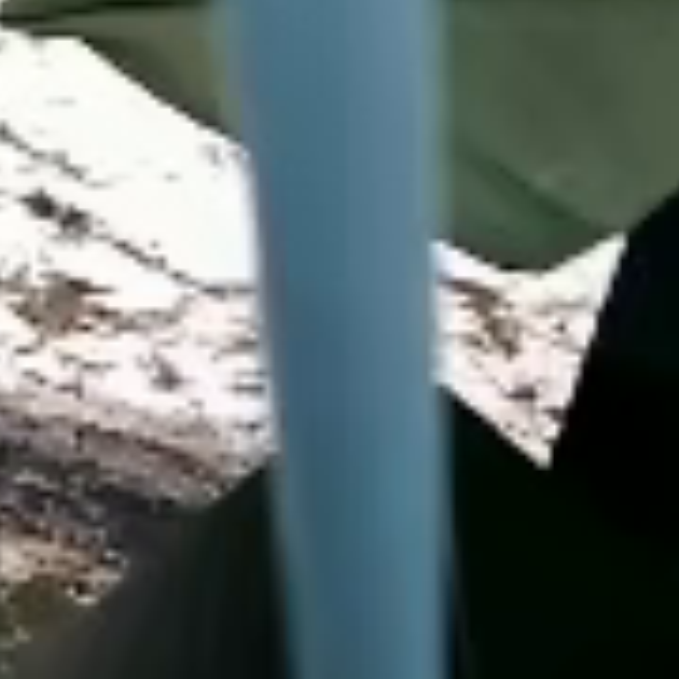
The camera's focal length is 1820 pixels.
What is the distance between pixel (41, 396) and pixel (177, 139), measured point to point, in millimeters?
Approximately 62 mm

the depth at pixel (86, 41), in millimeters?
Approximately 374 mm

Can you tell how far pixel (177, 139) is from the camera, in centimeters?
Approximately 38.6 cm

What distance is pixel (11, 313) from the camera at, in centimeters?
Approximately 38.8 cm

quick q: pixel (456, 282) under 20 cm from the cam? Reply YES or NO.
NO

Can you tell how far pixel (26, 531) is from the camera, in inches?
Approximately 15.6 in

